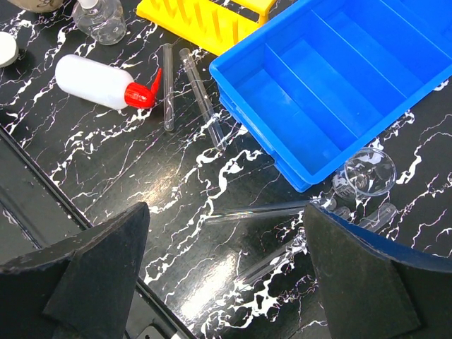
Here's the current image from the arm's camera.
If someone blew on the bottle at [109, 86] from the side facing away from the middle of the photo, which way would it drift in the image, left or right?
right
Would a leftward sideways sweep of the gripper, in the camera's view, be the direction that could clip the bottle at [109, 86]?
yes
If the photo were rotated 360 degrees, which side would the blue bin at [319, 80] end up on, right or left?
right
